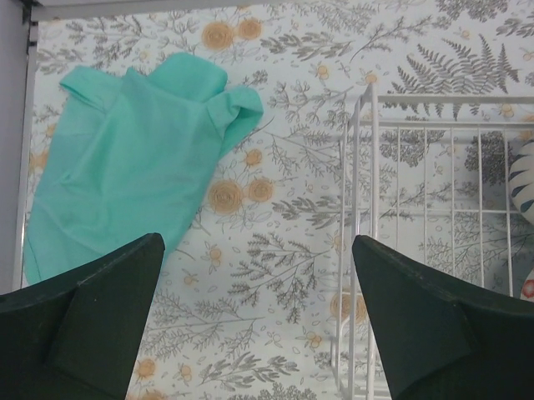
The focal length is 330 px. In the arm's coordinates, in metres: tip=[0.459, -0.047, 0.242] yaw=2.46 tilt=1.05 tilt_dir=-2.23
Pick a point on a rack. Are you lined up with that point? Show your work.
Rack: pixel (364, 202)
Where the gripper would land if it went straight down: (267, 253)
Error right in the picture ≈ 0.108 m
Error up in the picture ≈ 0.057 m
Picture right, in the arm's axes = (cos(yaw), sin(yaw)) = (cos(2.46), sin(2.46)) = (-0.777, 0.630)
Picture up, in the arm's axes = (-sin(yaw), cos(yaw)) = (-0.630, -0.777)
Move = error right × picture right + error up × picture up = 0.108 × (-0.777, 0.630) + 0.057 × (-0.630, -0.777) = (-0.120, 0.024) m
New position = tip + move = (0.459, -0.047) + (-0.120, 0.024) = (0.339, -0.023) m
Distance to move = √((-0.120)² + 0.024²) = 0.122 m
Lined up (within 0.02 m)? 0.122 ≥ 0.02, so no
